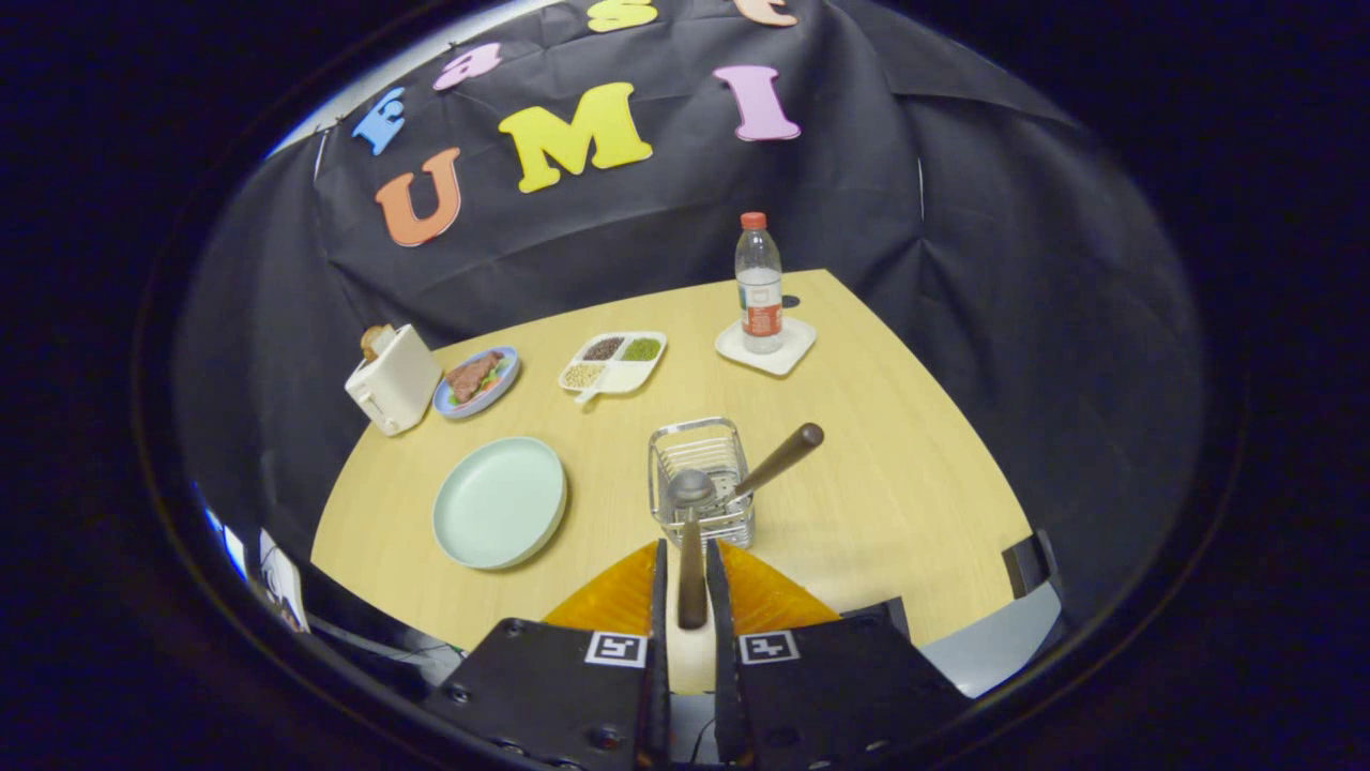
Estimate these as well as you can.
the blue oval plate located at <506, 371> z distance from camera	58.6 cm
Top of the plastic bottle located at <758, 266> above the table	22.5 cm
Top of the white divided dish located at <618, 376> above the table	1.8 cm
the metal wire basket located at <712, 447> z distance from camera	30.8 cm
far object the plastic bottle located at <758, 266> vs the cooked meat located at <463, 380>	the cooked meat
